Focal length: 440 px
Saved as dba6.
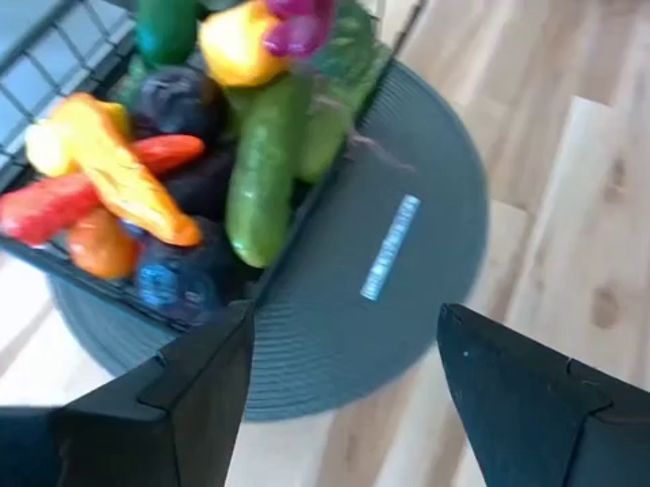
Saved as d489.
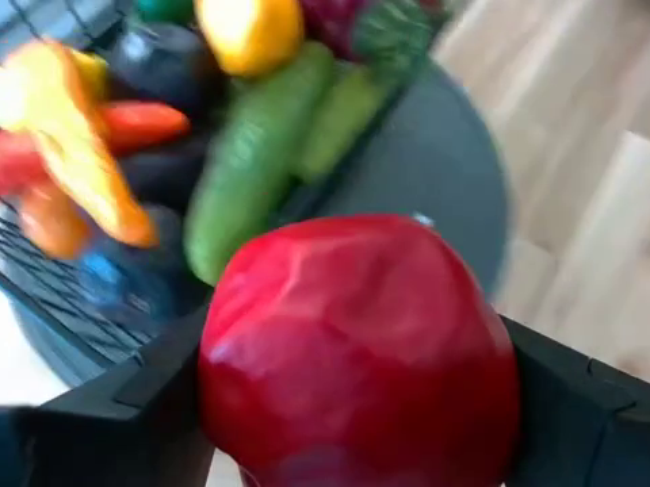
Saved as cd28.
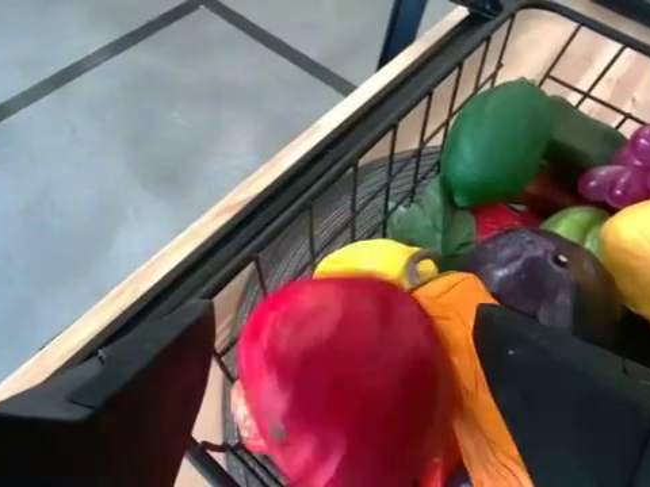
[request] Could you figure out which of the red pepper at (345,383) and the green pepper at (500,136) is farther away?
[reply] green pepper
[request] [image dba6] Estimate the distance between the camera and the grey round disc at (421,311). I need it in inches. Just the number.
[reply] 12.8
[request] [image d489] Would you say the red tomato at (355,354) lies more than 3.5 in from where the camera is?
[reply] no
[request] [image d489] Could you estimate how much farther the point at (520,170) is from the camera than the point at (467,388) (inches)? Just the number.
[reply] 10.7
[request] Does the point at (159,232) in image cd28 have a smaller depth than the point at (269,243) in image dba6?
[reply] no
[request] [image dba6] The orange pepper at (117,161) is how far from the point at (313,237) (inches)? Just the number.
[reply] 6.3
